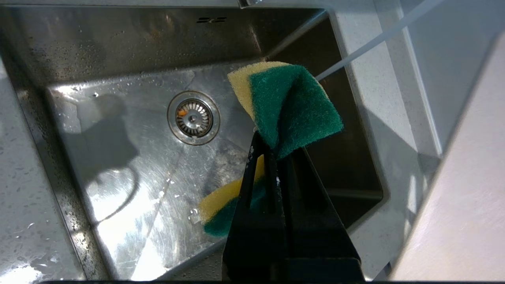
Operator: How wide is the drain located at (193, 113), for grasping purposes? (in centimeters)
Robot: Something like 11.3 centimeters.
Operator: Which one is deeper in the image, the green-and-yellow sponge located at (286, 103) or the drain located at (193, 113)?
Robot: Looks like the drain.
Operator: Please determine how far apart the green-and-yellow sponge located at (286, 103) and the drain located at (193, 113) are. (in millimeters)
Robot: roughly 465 millimeters
